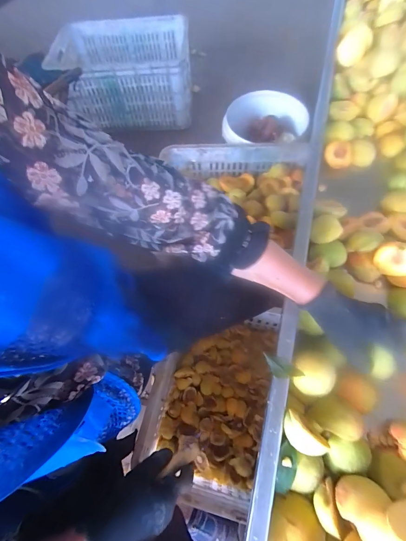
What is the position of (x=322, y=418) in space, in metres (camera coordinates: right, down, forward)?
(0.149, 0.186, 0.358)

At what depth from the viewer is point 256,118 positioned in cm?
99.2

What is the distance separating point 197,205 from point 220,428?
19.55 inches

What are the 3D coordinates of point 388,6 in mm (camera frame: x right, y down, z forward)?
(462, -660, 713)

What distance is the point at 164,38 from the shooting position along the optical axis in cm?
126.1

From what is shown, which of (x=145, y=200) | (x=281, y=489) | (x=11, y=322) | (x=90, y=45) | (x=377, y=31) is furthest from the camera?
(x=90, y=45)

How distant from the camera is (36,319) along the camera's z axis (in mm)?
224

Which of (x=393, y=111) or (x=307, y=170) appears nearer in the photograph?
(x=393, y=111)

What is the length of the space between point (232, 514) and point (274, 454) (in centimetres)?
21.1

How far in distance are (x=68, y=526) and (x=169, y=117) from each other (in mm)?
1327

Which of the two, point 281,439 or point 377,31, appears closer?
point 281,439

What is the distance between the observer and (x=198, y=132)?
4.196 ft

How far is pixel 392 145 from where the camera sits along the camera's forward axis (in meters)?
0.596

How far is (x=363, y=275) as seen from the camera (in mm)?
480

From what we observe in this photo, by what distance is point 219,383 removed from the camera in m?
0.629

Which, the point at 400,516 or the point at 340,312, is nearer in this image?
the point at 400,516

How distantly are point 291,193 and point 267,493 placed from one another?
2.266ft

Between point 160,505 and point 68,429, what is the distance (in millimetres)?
192

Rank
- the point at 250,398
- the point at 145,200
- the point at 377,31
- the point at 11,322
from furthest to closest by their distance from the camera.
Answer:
the point at 377,31, the point at 250,398, the point at 145,200, the point at 11,322

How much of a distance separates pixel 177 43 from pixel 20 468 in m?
1.568

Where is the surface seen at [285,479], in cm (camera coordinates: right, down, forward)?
(10.0, 25.4, 34.7)

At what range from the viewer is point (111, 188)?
0.805ft

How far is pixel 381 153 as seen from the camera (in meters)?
0.609
